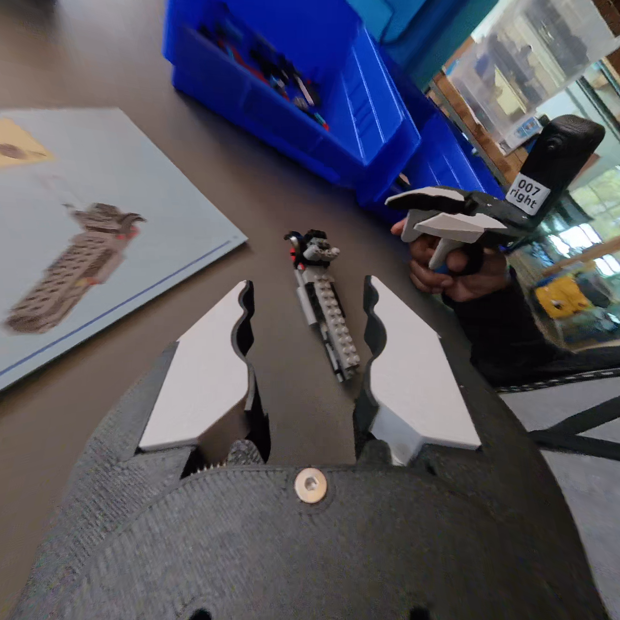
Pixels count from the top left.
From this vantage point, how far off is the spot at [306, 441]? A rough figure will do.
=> About 17 cm.
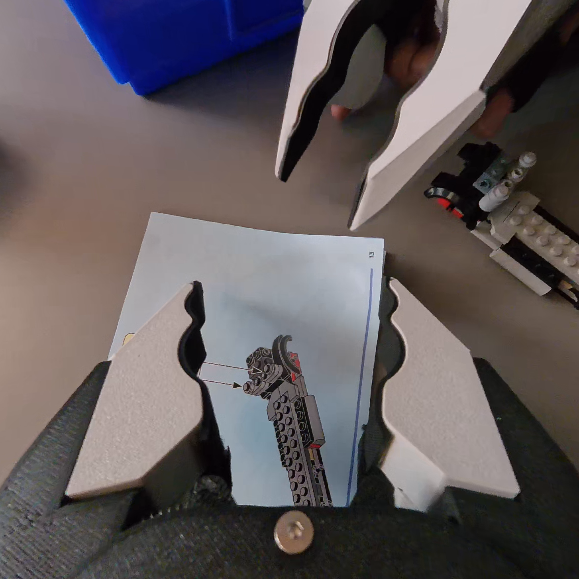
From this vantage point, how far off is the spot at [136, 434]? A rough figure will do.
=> About 7 cm.
